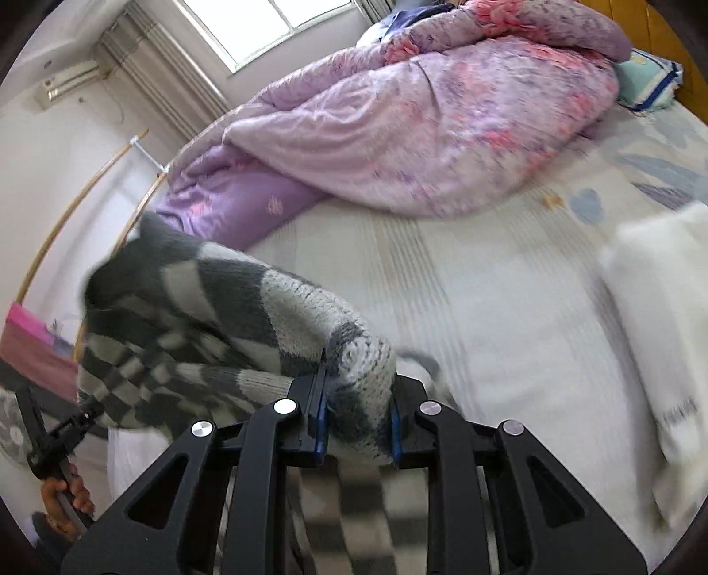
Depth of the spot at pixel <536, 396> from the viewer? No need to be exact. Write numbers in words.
twenty-five centimetres
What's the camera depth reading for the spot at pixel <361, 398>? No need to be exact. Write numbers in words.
eight centimetres
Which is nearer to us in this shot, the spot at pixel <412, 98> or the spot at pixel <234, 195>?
the spot at pixel <412, 98>
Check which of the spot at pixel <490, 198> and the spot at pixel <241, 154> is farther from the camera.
the spot at pixel <241, 154>
